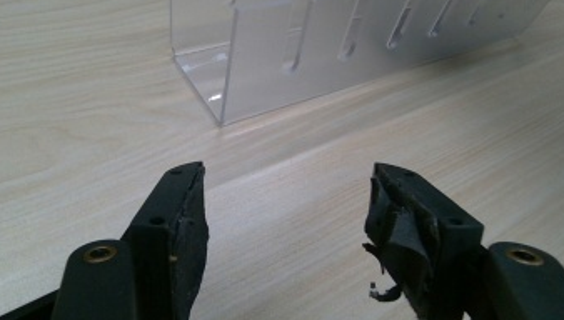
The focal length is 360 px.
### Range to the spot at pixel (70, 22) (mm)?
223 millimeters

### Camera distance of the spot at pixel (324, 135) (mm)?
209 millimeters

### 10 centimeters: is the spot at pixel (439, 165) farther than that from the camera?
yes

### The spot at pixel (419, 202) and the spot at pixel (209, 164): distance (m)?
0.118 meters

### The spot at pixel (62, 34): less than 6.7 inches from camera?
no

